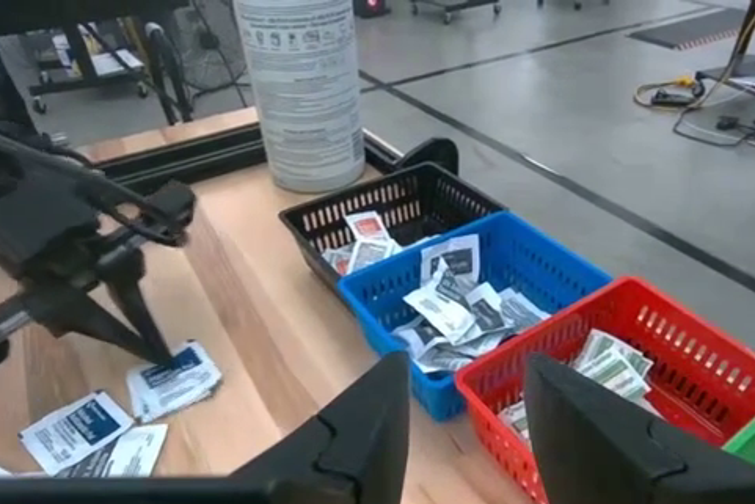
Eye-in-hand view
### Suppose the small white packet @ x=82, y=426 and a cup placed at the exact middle of the image trade positions. Which way does the cup travel, left or right?
[a] right
[b] left
b

### Swinging the camera to the right, is the small white packet @ x=82, y=426 lost from view later or earlier than the middle of the current shot?
[a] earlier
[b] later
a

